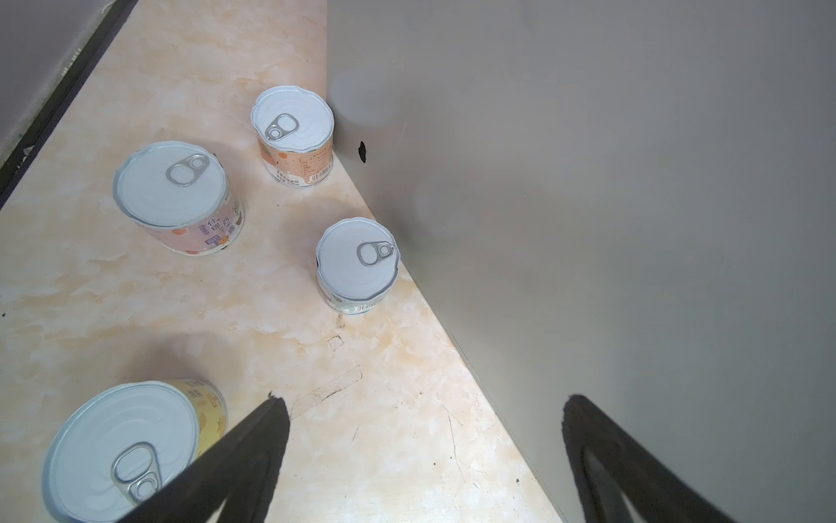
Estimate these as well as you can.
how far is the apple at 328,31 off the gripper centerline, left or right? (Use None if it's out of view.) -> None
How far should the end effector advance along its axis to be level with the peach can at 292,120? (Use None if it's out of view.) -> 248mm
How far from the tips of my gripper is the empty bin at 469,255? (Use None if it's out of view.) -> None
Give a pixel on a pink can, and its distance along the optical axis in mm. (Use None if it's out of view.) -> 174,185, 234mm
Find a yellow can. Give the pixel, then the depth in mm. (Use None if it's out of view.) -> 122,448, 178mm
